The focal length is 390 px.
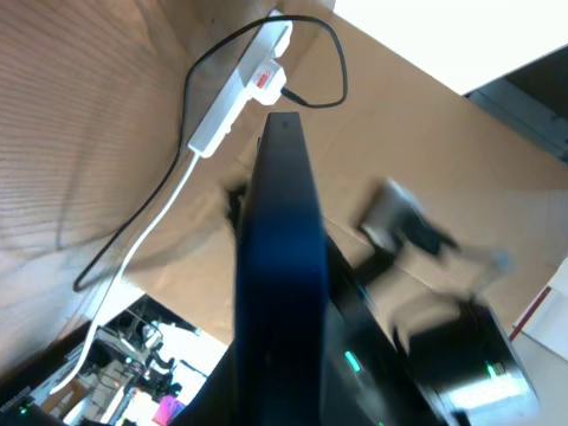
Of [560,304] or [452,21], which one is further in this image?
[560,304]

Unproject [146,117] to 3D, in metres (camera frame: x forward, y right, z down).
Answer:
(0.348, -0.125, -0.087)

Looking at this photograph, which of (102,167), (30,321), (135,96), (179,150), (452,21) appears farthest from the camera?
(452,21)

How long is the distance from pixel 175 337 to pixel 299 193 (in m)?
2.719

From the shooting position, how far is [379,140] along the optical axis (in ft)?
3.005

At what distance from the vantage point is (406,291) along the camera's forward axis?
93.6cm

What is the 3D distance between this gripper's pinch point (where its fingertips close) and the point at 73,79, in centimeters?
20.8

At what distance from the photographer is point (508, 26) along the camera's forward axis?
1.923 feet

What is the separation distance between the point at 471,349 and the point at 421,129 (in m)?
0.756

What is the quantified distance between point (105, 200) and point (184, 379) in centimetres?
241.5

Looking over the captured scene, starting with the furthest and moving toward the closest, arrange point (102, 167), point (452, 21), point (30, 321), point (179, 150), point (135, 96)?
point (452, 21), point (179, 150), point (30, 321), point (102, 167), point (135, 96)

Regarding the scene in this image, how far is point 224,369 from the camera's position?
0.070 meters

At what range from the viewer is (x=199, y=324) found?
3.289 ft

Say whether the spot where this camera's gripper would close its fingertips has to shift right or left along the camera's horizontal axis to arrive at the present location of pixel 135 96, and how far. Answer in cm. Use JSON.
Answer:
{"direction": "left", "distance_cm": 11.7}

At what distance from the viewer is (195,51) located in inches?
13.96

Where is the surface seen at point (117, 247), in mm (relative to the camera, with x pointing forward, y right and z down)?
(513, -223, 47)

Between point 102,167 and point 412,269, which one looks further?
point 412,269

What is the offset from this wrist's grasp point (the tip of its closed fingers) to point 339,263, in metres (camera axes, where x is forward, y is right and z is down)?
(0.149, 0.036, -0.002)

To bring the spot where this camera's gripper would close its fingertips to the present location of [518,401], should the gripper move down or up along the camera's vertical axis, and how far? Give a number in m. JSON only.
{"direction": "down", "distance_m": 0.083}

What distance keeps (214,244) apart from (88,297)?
46.1 centimetres

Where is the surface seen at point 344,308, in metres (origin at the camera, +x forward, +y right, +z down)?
(0.236, 0.037, 0.058)

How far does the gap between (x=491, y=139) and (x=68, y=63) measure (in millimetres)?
919

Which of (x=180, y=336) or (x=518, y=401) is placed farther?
(x=180, y=336)

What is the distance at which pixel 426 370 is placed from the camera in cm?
24.6

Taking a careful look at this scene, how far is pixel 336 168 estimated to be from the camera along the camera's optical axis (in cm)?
92.8

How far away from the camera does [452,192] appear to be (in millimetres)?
910

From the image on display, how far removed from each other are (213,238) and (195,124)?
0.521m
